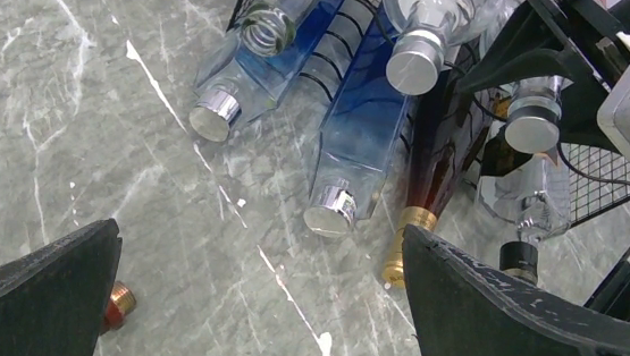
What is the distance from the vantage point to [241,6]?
42.3 centimetres

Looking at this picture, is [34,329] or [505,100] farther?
[505,100]

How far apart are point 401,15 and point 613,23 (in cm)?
13.2

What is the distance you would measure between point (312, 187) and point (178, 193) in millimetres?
104

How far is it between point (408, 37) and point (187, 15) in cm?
24.0

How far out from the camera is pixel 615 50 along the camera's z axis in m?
0.28

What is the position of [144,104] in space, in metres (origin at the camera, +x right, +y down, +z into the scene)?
(-0.141, -0.061, 0.396)

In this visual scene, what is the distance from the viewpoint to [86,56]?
0.39 m

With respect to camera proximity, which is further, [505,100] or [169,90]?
[505,100]

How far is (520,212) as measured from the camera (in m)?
0.45

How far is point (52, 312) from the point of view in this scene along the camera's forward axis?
0.339 ft

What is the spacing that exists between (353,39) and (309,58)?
0.176 feet

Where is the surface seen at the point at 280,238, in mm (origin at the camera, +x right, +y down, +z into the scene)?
(-28, 49, 397)

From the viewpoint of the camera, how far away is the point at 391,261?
387 millimetres

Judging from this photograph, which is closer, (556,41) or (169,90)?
(556,41)

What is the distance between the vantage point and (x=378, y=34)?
1.531 feet

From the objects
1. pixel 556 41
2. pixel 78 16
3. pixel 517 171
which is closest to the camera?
pixel 556 41

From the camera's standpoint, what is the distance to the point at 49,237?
0.32 metres

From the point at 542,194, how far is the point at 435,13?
19.2 centimetres

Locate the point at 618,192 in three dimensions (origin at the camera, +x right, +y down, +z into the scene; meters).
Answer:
(0.271, 0.013, 0.457)

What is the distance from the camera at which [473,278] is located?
3.98 inches

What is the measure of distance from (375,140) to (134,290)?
0.677 ft

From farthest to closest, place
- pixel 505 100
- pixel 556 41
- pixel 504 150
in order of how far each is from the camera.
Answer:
pixel 505 100 → pixel 504 150 → pixel 556 41
